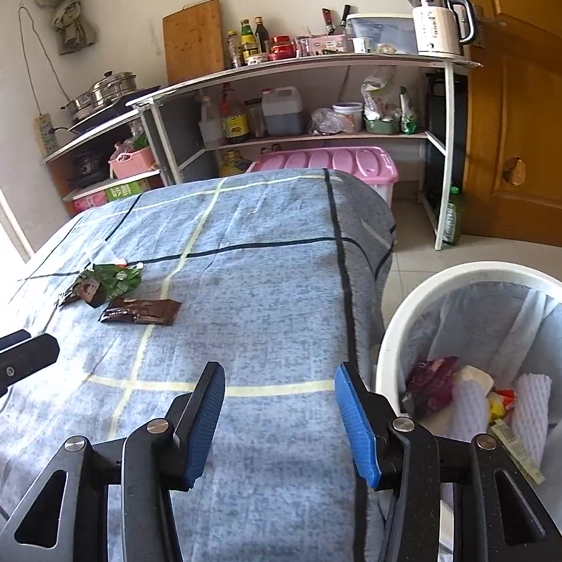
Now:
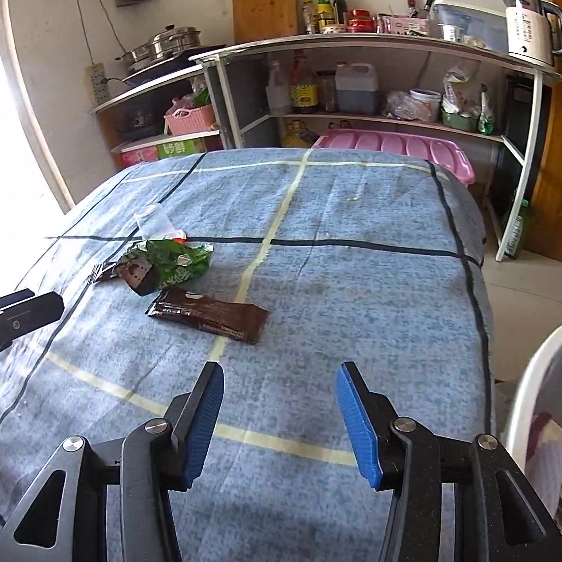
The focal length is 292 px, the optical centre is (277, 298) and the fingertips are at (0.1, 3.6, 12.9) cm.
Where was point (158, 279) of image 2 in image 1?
[105, 293]
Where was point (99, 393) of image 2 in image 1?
[68, 381]
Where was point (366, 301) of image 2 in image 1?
[250, 283]
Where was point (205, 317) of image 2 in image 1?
[137, 312]
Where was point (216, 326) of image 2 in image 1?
[145, 317]
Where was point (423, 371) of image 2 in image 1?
[290, 323]
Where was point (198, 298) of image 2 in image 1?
[133, 301]
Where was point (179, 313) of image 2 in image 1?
[120, 313]
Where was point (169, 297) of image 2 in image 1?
[113, 304]
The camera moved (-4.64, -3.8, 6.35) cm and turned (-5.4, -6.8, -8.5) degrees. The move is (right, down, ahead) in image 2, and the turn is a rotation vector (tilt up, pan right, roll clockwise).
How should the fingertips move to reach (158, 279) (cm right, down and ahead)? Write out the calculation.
In image 1: (105, 293)
Lens distortion: too large to triangulate
Estimated depth ≈ 20.9 cm
Right of the camera ≈ -9.0 cm
Down from the camera ≈ -1.5 cm
From the fingertips = (right, down, depth) − fingertips = (-9.0, -1.5, 20.9) − (0.1, 3.6, 12.9) = (-9.1, -5.1, 8.0) cm
Between the fingers? no
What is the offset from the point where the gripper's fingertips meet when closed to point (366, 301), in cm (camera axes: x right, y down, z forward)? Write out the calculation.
In image 1: (250, 283)
Lens distortion: small
Corrected for the turn = (250, 283) rotated by (5.4, 6.8, 8.5) degrees = (289, 254)
Disparity in x = 289 − 366 = -77 px
Pixels from centre = 289 − 277 = 12 px
Depth = (focal length × move right − pixels from centre × move ahead) / disparity = (292 × (-4.64) − 12 × 6.35) / (-77) = (-1354.88 − 76.2) / (-77) = -1431.08 / (-77) = 18.6 cm
Right of the camera ≈ 5.9 cm
Down from the camera ≈ 0.2 cm
From the fingertips = (right, down, depth) − fingertips = (5.9, 0.2, 18.6) − (0.1, 3.6, 12.9) = (5.8, -3.4, 5.7) cm
Between the fingers? no
